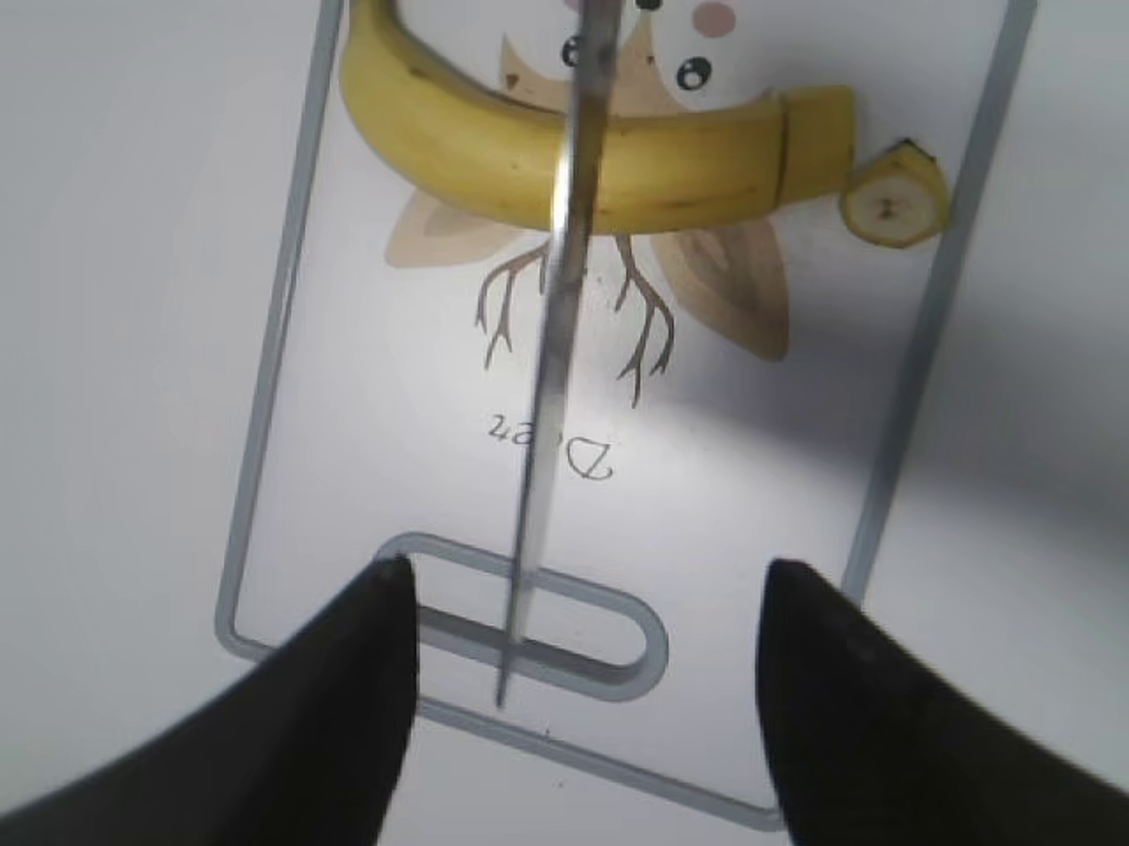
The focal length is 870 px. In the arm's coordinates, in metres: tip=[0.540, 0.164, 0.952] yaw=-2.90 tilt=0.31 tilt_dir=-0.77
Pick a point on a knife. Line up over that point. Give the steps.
Knife: pixel (577, 166)
Going straight down, the gripper lands at: (658, 437)
Offset right in the picture ≈ -0.022 m
Offset up in the picture ≈ 0.082 m
Picture right, in the arm's axes = (cos(yaw), sin(yaw)) = (cos(-2.90), sin(-2.90)) = (-0.971, -0.239)
Picture up, in the arm's axes = (-sin(yaw), cos(yaw)) = (0.239, -0.971)
Move = offset right × picture right + offset up × picture up = -0.022 × (-0.971, -0.239) + 0.082 × (0.239, -0.971) = (0.041, -0.074) m
Target = tip + move = (0.540, 0.164) + (0.041, -0.074) = (0.581, 0.090) m
Length of the move = √(0.041² + (-0.074)²) = 0.085 m
Already lined up (within 0.02 m)? 0.085 ≥ 0.02, so no
